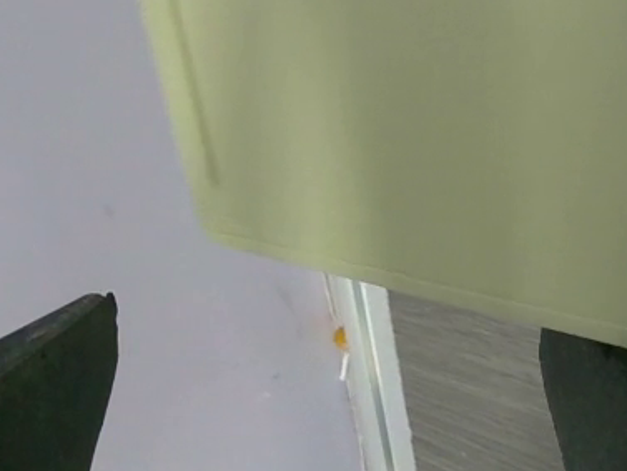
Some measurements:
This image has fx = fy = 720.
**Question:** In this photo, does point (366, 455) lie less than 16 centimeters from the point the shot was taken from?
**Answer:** no

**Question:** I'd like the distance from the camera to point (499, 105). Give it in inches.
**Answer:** 4.0 inches

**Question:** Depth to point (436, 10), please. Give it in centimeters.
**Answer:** 10.3 centimeters

